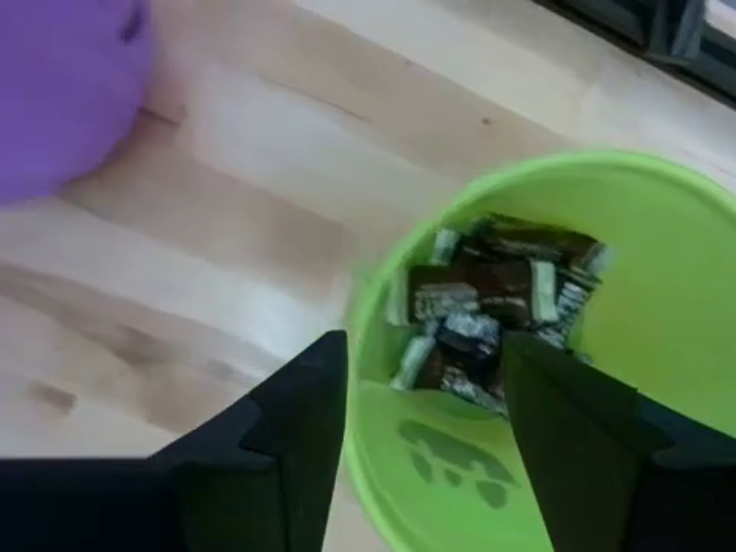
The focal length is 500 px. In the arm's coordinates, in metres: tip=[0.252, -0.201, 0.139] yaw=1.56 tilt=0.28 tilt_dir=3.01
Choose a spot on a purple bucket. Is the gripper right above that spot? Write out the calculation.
Purple bucket: pixel (22, 105)
Going straight down, the gripper lands at: (402, 290)
Gap right in the image ≈ -0.110 m
Gap up in the image ≈ 0.061 m
Image right, in the arm's axes = (cos(yaw), sin(yaw)) = (cos(1.56), sin(1.56)) = (0.011, 1.000)
Image up, in the arm's axes = (-sin(yaw), cos(yaw)) = (-1.000, 0.011)
Move = gap right × image right + gap up × image up = -0.110 × (0.011, 1.000) + 0.061 × (-1.000, 0.011) = (-0.062, -0.109) m
Goal = tip + move = (0.252, -0.201) + (-0.062, -0.109) = (0.190, -0.310) m
Distance to move = √((-0.062)² + (-0.109)²) = 0.125 m
Lined up (within 0.02 m)? 0.125 ≥ 0.02, so no
